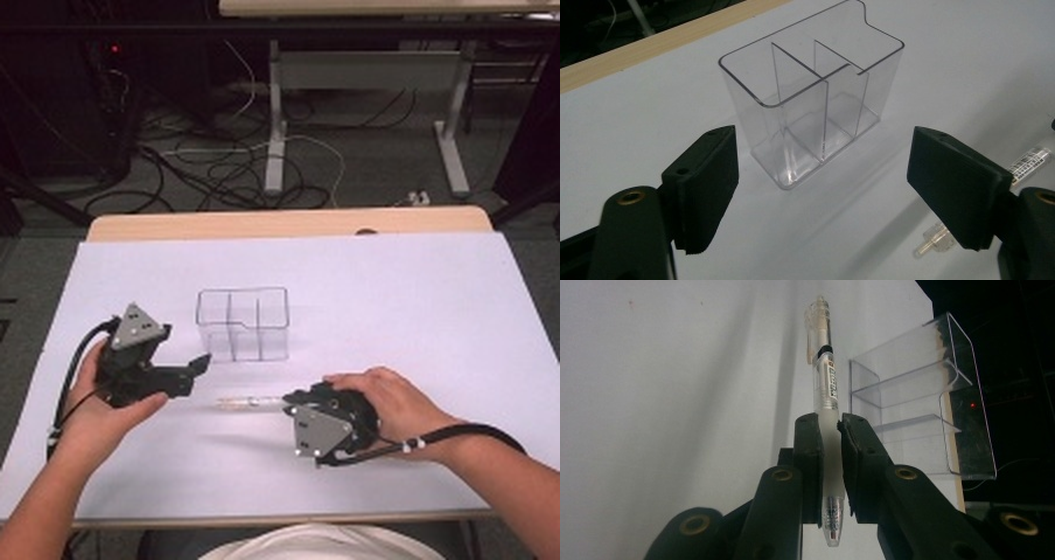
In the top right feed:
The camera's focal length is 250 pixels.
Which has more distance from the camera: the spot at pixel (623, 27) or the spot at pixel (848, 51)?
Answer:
spot at pixel (623, 27)
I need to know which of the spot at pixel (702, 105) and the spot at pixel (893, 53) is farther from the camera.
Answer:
spot at pixel (702, 105)
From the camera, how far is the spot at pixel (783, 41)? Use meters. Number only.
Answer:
0.188
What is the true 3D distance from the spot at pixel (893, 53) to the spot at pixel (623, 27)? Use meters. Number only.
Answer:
1.942
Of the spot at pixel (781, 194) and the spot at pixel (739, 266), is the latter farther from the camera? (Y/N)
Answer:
N
